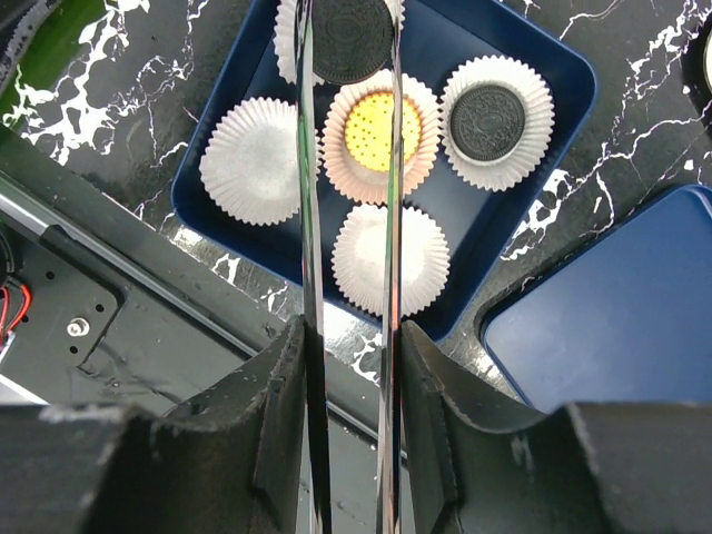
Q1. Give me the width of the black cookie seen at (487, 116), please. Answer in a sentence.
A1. The black cookie seen at (487, 116) measures 47 millimetres across.

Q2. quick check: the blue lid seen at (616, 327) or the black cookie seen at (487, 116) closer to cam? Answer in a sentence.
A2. Of the blue lid seen at (616, 327) and the black cookie seen at (487, 116), the camera is closer to the black cookie.

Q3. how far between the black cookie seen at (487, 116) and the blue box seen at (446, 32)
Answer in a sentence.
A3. The black cookie seen at (487, 116) and the blue box seen at (446, 32) are 59 millimetres apart.

